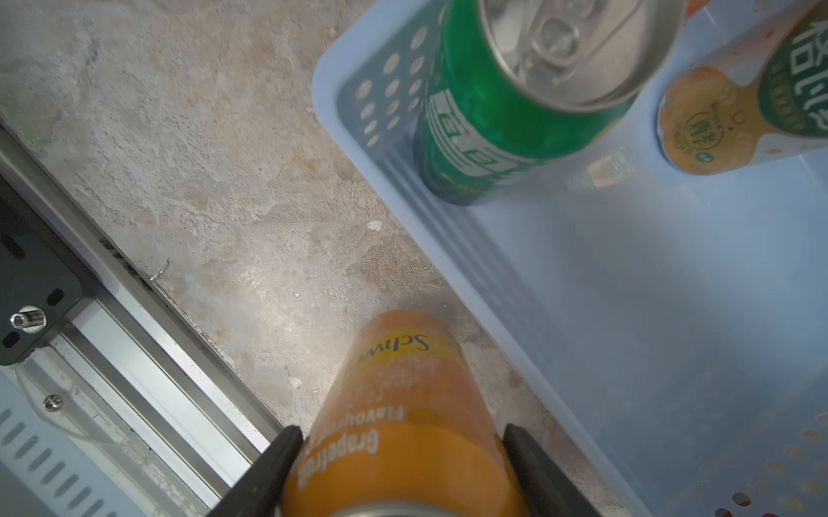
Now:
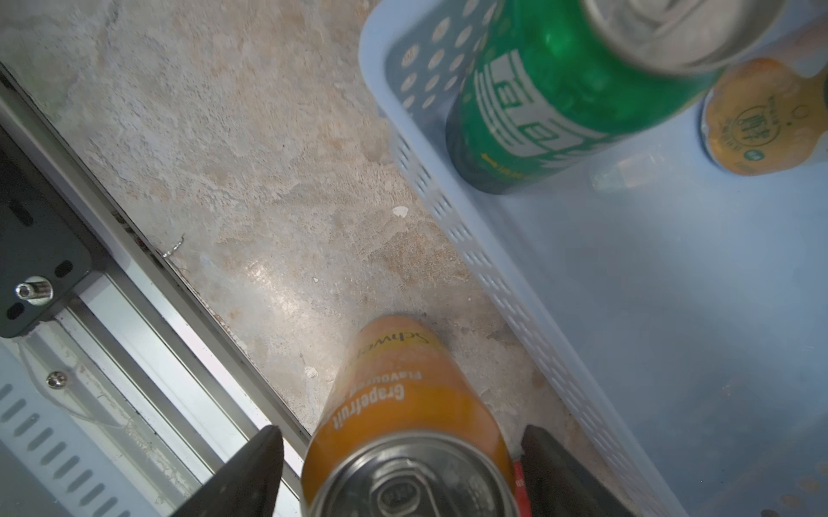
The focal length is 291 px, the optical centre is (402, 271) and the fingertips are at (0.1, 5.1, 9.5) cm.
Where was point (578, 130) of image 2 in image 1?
[511, 157]
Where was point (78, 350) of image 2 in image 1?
[72, 373]
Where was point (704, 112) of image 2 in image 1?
[658, 118]
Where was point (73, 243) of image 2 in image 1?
[64, 272]
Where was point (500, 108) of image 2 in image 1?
[446, 136]
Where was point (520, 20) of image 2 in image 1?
[450, 64]
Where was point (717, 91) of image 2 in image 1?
[668, 98]
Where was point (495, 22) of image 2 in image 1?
[438, 53]
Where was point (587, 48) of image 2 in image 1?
[504, 92]
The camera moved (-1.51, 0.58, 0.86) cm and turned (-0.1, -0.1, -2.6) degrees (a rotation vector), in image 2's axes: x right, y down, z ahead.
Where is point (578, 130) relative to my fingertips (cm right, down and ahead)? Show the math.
In image 1: (511, 157)
Lens distortion: small
Corrected for the turn = (511, 157) rotated by (0.1, 0.1, 2.6) degrees = (517, 161)
Shift in x = 517 - 578 = -61 px
Pixels from centre = 517 - 402 = 115 px
Depth = (focal length * move right - pixels from centre * move ahead) / shift = (291 * (-1.51) - 115 * 0.86) / (-61) = (-439.41 - 98.9) / (-61) = -538.31 / (-61) = 8.8 cm
Right of the camera ≈ 5.4 cm
Down from the camera ≈ -4.0 cm
From the fingertips = (right, down, depth) - fingertips = (5.4, -4.0, 8.8) - (0.1, 5.1, 9.5) = (5.3, -9.1, -0.7) cm
Would closing now pinch that exact spot? no
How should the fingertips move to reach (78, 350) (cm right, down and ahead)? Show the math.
In image 1: (72, 373)
Lens distortion: small
Corrected for the turn = (72, 373) rotated by (0.1, 0.1, 2.6) degrees = (69, 357)
Shift in x = 69 - 78 = -9 px, too small to triangulate
Estimated depth ≈ 17.5 cm
Right of the camera ≈ -19.6 cm
Down from the camera ≈ 4.4 cm
From the fingertips = (right, down, depth) - fingertips = (-19.6, 4.4, 17.5) - (0.1, 5.1, 9.5) = (-19.7, -0.7, 8.0) cm
Would closing now pinch that exact spot? no
